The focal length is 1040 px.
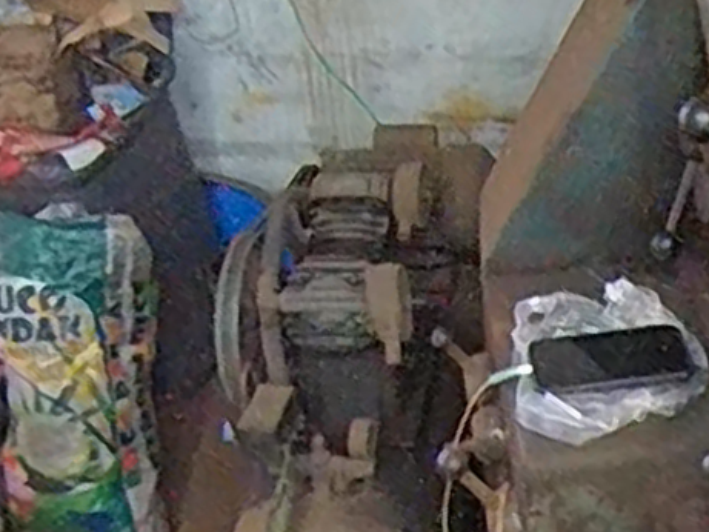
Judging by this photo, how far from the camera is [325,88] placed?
2178 mm

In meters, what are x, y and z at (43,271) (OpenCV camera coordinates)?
(-0.482, 0.007, 1.686)

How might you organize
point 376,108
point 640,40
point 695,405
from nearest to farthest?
point 695,405
point 640,40
point 376,108

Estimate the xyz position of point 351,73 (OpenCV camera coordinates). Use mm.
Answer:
(-5, -394, 2112)

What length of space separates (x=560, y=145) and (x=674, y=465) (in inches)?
15.05

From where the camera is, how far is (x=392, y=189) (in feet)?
4.931

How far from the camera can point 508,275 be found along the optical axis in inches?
47.36

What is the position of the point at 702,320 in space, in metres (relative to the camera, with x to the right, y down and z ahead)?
(0.367, 0.058, 1.066)

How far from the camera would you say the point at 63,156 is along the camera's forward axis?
1.737m

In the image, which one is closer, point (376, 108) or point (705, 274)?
point (705, 274)

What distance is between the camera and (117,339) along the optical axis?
1816mm

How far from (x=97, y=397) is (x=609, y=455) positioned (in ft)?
3.487

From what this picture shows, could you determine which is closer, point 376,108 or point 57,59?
point 57,59

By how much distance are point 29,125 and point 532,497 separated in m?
1.230

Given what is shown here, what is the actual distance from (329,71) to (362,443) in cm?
103.5

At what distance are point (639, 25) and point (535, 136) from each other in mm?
182

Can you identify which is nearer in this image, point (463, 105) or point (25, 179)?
point (25, 179)

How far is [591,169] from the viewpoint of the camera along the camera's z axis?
116.1 cm

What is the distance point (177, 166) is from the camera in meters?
2.114

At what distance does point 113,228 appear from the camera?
1.718m

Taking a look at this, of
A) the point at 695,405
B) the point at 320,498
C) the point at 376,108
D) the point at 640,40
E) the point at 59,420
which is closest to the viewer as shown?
the point at 695,405

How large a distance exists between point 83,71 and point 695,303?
3.937 ft

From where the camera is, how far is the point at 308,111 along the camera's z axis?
219.2 cm
